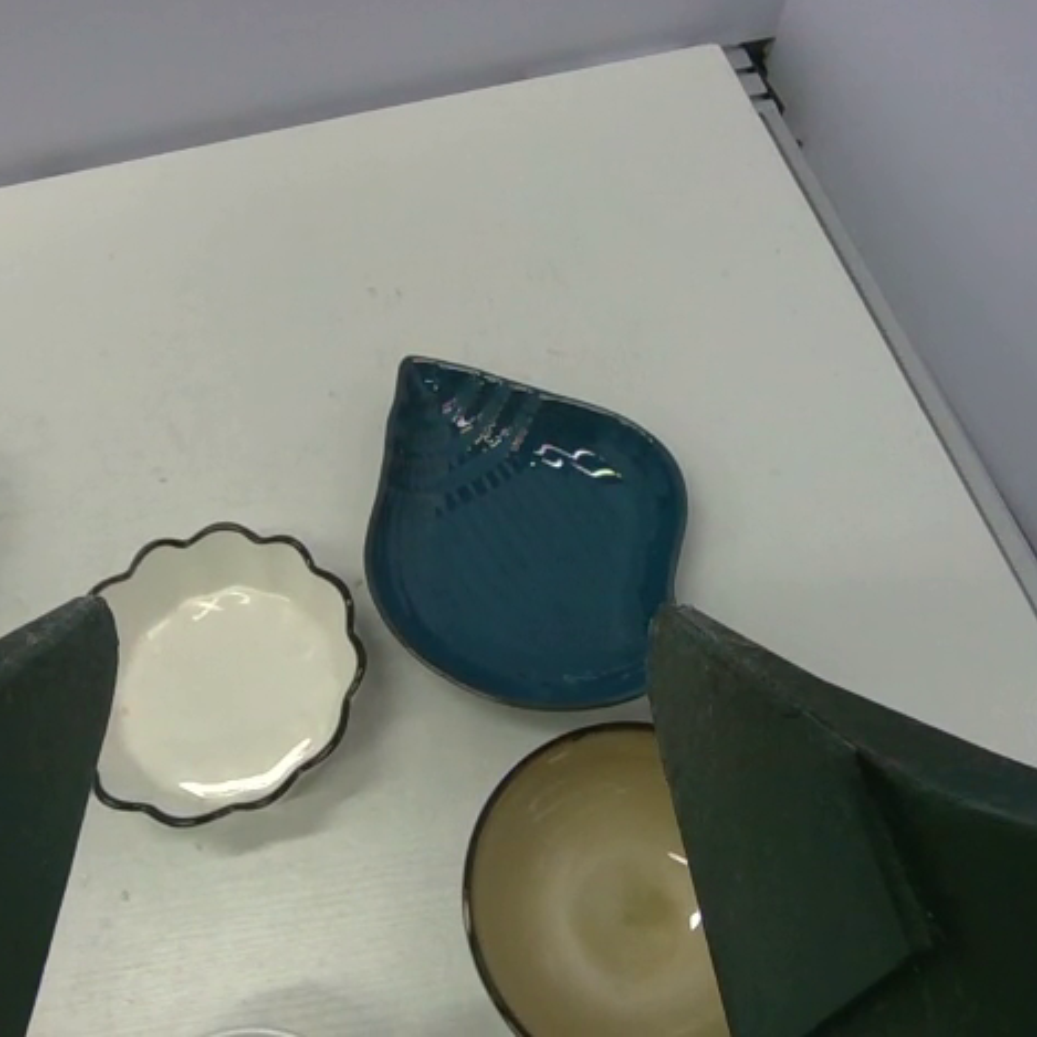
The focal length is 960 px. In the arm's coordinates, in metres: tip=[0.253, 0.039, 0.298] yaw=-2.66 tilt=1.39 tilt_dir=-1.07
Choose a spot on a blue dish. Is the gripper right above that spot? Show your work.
Blue dish: at (525, 533)
Going straight down, the gripper lands at: (457, 871)
Offset right in the image ≈ 0.037 m
Offset up in the image ≈ 0.166 m
Image right, in the arm's axes = (cos(yaw), sin(yaw)) = (cos(-2.66), sin(-2.66)) = (-0.886, -0.463)
Image up, in the arm's axes = (-sin(yaw), cos(yaw)) = (0.463, -0.886)
Move = offset right × image right + offset up × image up = 0.037 × (-0.886, -0.463) + 0.166 × (0.463, -0.886) = (0.044, -0.164) m
New position = tip + move = (0.253, 0.039) + (0.044, -0.164) = (0.297, -0.125) m
Distance to move = √(0.044² + (-0.164)²) = 0.170 m
Lined up (within 0.02 m)? 0.170 ≥ 0.02, so no
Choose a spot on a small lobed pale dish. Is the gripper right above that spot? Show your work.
Small lobed pale dish: at (237, 640)
Going straight down, the gripper lands at: (457, 871)
Offset right in the image ≈ -0.107 m
Offset up in the image ≈ 0.119 m
Image right, in the arm's axes = (cos(yaw), sin(yaw)) = (cos(-2.66), sin(-2.66)) = (-0.886, -0.463)
Image up, in the arm's axes = (-sin(yaw), cos(yaw)) = (0.463, -0.886)
Move = offset right × image right + offset up × image up = -0.107 × (-0.886, -0.463) + 0.119 × (0.463, -0.886) = (0.150, -0.056) m
New position = tip + move = (0.253, 0.039) + (0.150, -0.056) = (0.403, -0.017) m
Distance to move = √(0.150² + (-0.056)²) = 0.160 m
Lined up (within 0.02 m)? 0.160 ≥ 0.02, so no
